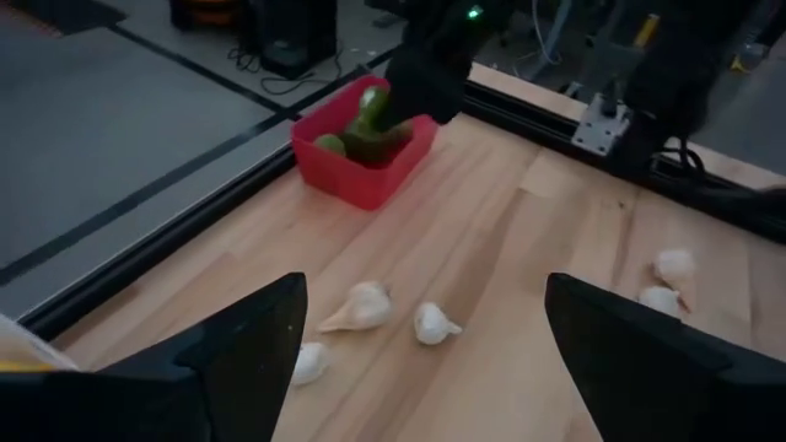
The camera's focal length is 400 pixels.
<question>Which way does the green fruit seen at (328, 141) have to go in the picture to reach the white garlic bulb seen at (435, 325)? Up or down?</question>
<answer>down</answer>
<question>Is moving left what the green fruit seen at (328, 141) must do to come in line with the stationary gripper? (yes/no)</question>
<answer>no</answer>
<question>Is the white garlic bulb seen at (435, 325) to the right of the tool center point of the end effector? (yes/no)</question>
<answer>yes</answer>
